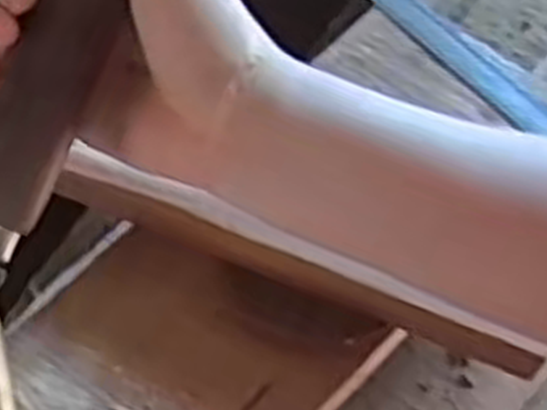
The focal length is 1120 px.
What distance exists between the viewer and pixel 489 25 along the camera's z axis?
788mm

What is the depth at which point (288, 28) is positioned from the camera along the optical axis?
1281mm

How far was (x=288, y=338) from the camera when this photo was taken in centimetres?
55.6

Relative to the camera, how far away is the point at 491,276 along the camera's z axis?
0.398m

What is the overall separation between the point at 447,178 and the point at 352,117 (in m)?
0.039

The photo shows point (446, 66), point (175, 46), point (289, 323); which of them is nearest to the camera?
point (175, 46)

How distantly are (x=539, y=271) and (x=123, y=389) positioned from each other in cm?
23.0

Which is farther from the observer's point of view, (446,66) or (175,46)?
(446,66)

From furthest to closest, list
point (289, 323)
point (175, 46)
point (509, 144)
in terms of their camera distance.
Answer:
1. point (289, 323)
2. point (509, 144)
3. point (175, 46)

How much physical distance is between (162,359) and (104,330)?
0.033 metres

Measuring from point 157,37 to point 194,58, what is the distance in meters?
0.015

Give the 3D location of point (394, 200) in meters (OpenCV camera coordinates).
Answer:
(0.041, -0.001, 0.389)

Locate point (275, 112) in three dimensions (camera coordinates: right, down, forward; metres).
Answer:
(0.000, -0.031, 0.374)

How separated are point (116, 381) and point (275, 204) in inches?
7.65

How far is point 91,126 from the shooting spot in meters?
0.389

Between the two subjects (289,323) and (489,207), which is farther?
(289,323)

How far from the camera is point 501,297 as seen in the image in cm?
40.0

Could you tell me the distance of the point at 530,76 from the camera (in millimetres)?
639

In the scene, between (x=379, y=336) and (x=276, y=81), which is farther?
(x=379, y=336)

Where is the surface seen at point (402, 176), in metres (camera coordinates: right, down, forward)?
(0.044, -0.010, 0.387)

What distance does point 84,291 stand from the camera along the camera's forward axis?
0.562 metres

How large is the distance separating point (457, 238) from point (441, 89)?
0.835 ft

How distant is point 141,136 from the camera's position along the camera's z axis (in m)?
0.385
